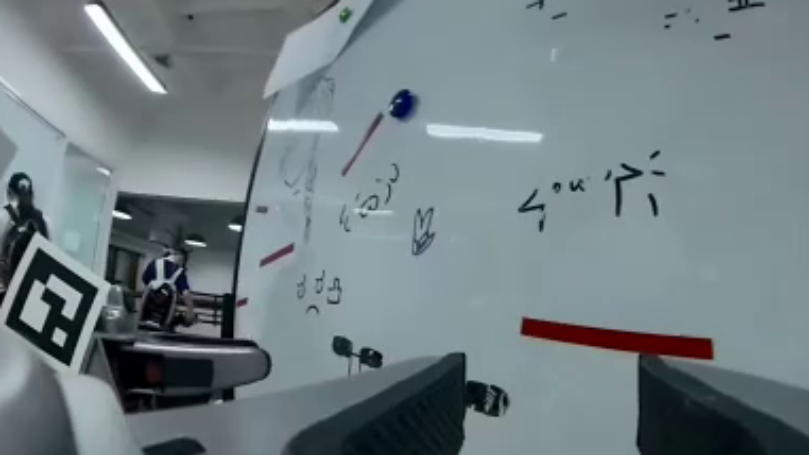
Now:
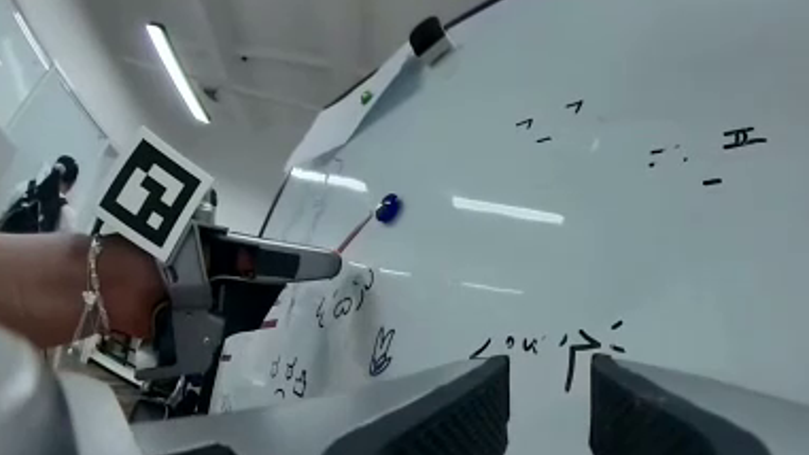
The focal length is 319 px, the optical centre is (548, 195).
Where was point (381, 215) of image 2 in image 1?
[394, 113]
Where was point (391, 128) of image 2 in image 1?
[381, 36]
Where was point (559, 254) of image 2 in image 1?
[585, 110]
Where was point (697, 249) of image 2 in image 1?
[708, 92]
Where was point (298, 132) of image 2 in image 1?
[261, 75]
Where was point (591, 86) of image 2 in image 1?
out of view
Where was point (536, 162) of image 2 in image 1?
[546, 40]
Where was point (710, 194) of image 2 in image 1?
[713, 56]
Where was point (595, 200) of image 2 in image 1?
[612, 63]
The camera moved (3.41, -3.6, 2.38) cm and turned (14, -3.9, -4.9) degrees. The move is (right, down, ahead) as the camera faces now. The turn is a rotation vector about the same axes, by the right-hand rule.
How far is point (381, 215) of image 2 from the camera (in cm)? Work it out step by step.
In image 1: (394, 113)
Lens distortion: too large to triangulate
Estimated depth ≈ 28.6 cm
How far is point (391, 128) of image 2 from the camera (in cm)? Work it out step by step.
In image 1: (381, 36)
Lens distortion: too large to triangulate
Estimated depth ≈ 39.9 cm
